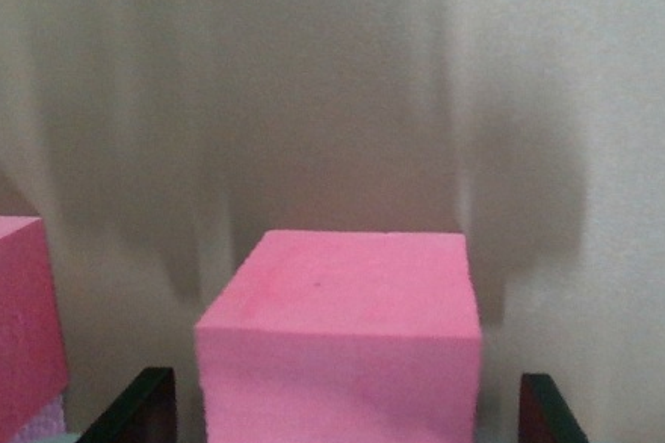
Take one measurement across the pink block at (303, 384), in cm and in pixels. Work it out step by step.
True span ≈ 5.7 cm
Endpoints: (201, 384), (476, 384)
Span in pixels = 476 - 201 = 275 px
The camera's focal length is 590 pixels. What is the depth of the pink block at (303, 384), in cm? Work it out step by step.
Depth = focal length × true span / span in pixels = 590 × 5.7 / 275 = 12.2 cm
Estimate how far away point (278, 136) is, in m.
0.171
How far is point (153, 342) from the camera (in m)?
0.192
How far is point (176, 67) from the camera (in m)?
0.169
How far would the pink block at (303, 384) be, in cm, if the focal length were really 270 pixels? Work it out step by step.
Depth = focal length × true span / span in pixels = 270 × 5.7 / 275 = 5.6 cm
